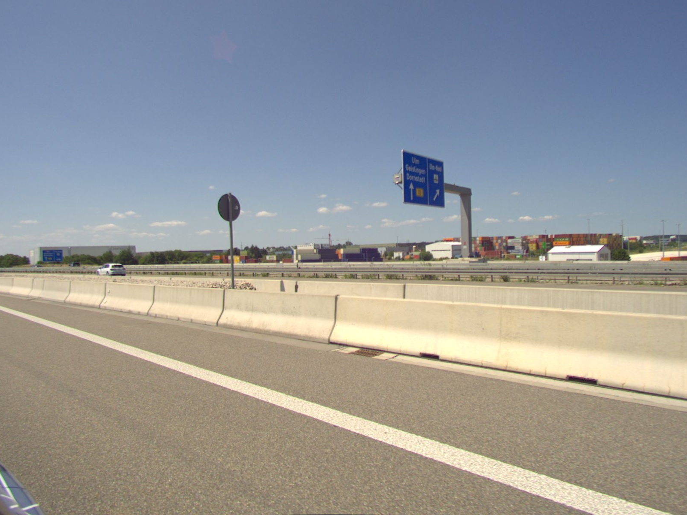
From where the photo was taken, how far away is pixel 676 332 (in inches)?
182

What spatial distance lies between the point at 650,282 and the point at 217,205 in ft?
67.6

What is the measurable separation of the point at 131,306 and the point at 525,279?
69.5ft

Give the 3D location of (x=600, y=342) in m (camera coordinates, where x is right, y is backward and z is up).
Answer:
(2.99, -5.05, -0.96)

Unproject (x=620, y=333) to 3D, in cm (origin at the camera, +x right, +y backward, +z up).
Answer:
(315, -494, -84)

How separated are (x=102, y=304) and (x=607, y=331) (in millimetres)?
14425

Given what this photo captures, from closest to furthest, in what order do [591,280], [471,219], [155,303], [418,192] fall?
1. [155,303]
2. [591,280]
3. [418,192]
4. [471,219]

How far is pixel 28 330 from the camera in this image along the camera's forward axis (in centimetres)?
994

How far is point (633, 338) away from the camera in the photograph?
4856 mm

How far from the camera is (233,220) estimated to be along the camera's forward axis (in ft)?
38.8

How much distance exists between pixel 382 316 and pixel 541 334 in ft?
7.95

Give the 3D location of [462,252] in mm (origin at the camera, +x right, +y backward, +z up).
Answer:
(11329, -40909, 493)

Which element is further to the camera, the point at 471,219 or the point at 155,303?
the point at 471,219

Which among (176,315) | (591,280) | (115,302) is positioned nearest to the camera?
(176,315)

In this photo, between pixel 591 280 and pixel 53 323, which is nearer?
pixel 53 323

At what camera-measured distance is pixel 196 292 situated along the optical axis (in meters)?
10.7

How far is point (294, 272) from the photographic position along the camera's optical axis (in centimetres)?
3499

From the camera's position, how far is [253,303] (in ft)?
30.4

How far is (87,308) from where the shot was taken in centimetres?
1477

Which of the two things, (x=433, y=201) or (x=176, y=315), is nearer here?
(x=176, y=315)

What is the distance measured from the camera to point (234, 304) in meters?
9.65

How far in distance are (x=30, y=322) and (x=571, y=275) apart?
2246 centimetres

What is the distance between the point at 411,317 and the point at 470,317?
0.96m
